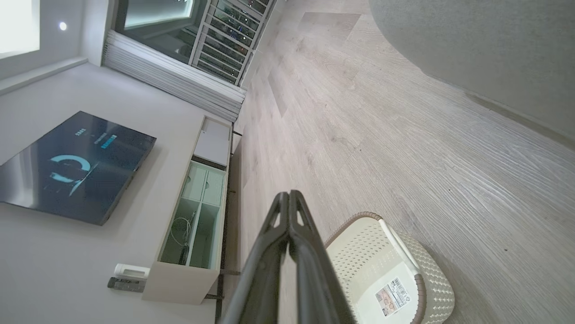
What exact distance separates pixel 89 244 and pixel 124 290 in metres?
0.401

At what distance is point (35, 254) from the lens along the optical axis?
1241mm

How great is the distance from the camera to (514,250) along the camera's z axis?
35.8 centimetres

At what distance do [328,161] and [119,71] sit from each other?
13.608ft

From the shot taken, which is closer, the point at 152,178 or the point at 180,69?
the point at 152,178

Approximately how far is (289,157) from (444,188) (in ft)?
2.989

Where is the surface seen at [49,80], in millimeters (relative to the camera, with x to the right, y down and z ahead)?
(-2819, -991, 2532)

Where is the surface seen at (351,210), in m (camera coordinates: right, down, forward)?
(0.212, 0.155, 0.733)

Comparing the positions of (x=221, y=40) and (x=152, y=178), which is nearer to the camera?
(x=152, y=178)

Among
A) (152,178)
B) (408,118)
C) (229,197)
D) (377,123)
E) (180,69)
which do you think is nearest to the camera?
(408,118)

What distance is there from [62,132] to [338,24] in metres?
2.445

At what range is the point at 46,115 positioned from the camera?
2.083 m

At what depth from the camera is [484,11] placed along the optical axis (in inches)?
6.90

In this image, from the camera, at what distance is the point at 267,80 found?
2666mm

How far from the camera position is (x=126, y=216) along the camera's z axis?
1731 millimetres

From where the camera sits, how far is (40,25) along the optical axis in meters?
2.433

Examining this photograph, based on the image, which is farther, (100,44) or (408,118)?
(100,44)

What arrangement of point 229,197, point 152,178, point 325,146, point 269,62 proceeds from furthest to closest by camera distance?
point 269,62 > point 229,197 > point 152,178 > point 325,146

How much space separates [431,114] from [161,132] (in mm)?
3009

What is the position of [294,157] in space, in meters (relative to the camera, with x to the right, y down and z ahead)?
(0.040, -0.031, 1.284)

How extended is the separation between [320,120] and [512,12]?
98.6cm

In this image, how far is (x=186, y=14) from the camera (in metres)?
3.794

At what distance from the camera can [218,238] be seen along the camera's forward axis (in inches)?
59.93
